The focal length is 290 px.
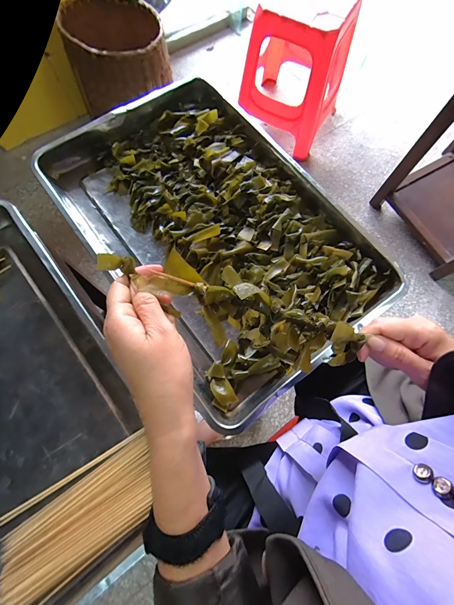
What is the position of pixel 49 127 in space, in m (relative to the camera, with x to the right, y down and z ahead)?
(-0.729, -0.721, 1.207)

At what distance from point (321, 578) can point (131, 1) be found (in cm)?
142.1

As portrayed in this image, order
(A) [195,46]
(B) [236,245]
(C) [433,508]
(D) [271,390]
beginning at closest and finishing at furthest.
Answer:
1. (C) [433,508]
2. (D) [271,390]
3. (B) [236,245]
4. (A) [195,46]

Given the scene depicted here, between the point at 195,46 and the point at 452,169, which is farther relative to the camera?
the point at 195,46

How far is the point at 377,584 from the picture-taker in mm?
164

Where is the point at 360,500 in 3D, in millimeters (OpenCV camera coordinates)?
(94, 139, 206)

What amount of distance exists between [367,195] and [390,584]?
1.274 m

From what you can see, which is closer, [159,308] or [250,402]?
[159,308]

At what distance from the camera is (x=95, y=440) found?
437mm

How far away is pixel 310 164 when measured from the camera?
4.073 ft

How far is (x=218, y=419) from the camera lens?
1.391 ft

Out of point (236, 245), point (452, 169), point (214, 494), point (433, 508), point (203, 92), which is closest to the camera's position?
point (433, 508)

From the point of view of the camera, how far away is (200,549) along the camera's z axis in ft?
0.700

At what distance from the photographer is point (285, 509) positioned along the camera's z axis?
32.9 centimetres

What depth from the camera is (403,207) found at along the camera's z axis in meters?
1.058

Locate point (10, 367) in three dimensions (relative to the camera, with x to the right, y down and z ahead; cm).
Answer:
(-34.4, 10.4, 46.6)

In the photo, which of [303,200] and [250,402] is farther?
[303,200]

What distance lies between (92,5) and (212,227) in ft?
3.317

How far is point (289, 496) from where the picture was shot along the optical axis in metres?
0.333

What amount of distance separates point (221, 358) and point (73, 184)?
43.4 centimetres

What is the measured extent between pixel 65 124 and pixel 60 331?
1.159 meters

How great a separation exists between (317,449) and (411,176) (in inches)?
43.83

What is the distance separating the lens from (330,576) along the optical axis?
170 millimetres
